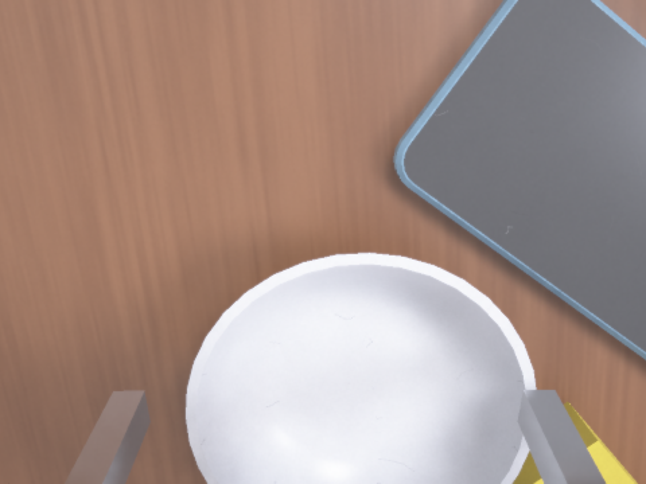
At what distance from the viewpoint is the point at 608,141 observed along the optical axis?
154 mm

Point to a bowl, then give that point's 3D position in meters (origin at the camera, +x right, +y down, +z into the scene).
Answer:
[360,379], at (0.012, 0.045, 0.180)

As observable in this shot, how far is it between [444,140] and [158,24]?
87 mm

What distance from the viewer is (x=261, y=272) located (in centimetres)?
17.4

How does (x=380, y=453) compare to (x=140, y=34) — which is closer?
(x=140, y=34)

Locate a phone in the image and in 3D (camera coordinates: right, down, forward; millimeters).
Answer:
(602, 184), at (80, -16, 158)

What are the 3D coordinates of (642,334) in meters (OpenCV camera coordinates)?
(0.099, 0.029, 0.171)

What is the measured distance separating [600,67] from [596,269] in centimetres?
5.8

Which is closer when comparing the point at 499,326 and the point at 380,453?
the point at 499,326

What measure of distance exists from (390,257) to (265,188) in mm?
46

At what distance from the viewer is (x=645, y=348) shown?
172mm

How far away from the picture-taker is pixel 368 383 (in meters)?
0.18

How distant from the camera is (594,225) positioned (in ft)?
0.53

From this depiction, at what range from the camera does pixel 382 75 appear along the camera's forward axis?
0.16 meters

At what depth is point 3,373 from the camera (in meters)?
0.18

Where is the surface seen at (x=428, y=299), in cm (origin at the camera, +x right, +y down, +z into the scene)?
(3.1, 1.7, 16.4)

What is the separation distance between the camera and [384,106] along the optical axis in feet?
0.53

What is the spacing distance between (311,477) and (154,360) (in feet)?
0.21
